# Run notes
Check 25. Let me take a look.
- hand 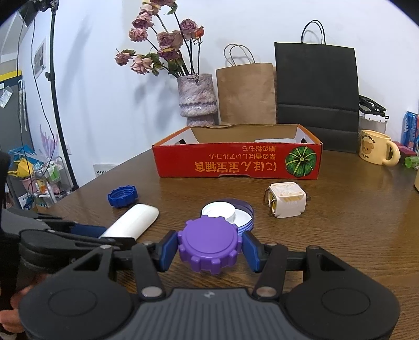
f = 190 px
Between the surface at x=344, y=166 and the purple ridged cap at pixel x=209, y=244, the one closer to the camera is the purple ridged cap at pixel x=209, y=244.
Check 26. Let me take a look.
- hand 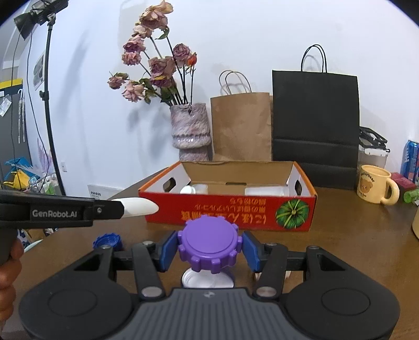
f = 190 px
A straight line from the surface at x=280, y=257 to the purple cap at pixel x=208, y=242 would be 6.1 cm long.
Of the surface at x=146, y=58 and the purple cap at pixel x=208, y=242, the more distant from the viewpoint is the surface at x=146, y=58.
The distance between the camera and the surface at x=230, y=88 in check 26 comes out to 60.7 cm.
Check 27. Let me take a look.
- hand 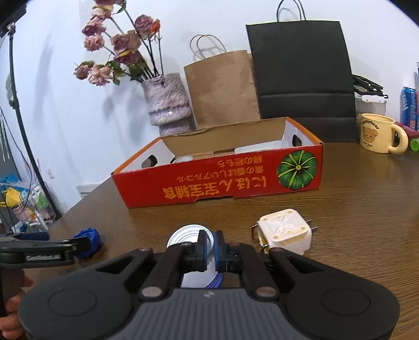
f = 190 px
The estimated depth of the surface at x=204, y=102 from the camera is 54.0 cm.
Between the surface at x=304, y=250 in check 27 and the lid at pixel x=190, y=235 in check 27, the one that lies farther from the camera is the surface at x=304, y=250 in check 27.
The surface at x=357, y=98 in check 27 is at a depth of 34.0 cm.
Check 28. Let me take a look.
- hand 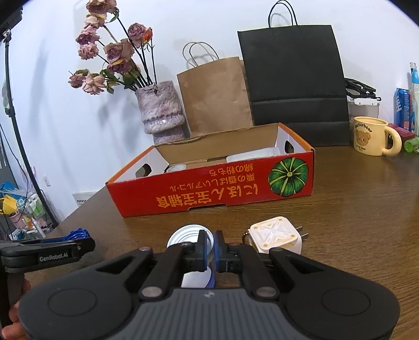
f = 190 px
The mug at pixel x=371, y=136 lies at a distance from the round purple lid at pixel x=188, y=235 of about 43.7 cm.
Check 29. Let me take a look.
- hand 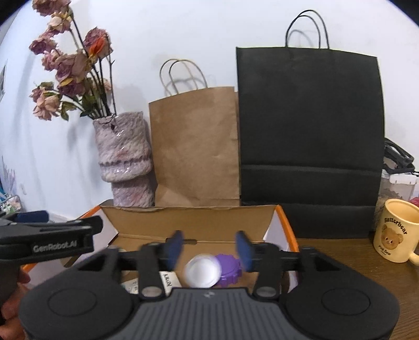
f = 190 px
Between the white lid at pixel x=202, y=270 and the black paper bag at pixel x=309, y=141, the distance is 24.2 cm.
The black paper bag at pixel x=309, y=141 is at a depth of 26.5 cm.
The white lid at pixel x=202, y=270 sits 22.7 cm from the camera.
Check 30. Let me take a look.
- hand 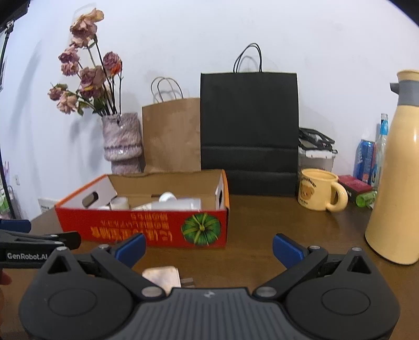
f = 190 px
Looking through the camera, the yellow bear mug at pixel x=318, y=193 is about 38.9 cm away.
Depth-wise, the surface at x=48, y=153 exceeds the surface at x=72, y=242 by 63.4 cm.
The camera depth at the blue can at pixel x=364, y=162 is 46.5 cm.
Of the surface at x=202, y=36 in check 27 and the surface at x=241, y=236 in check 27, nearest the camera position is the surface at x=241, y=236 in check 27.
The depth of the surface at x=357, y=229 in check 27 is 17.2 cm.
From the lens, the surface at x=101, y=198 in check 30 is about 44.0 cm away.
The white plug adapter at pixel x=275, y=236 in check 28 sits 16.8 cm from the camera.
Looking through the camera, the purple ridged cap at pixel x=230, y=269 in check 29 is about 24.0 cm away.
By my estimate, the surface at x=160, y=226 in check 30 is 28.3 cm from the camera.
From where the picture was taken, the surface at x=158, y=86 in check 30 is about 57.4 cm away.
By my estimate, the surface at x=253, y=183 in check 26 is 53.7 cm from the camera.
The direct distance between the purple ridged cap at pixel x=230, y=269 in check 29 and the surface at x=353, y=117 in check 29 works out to 29.0 cm.
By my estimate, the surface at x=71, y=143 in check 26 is 112.4 cm from the camera.
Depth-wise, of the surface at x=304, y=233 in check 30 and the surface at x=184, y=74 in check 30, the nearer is the surface at x=304, y=233 in check 30.
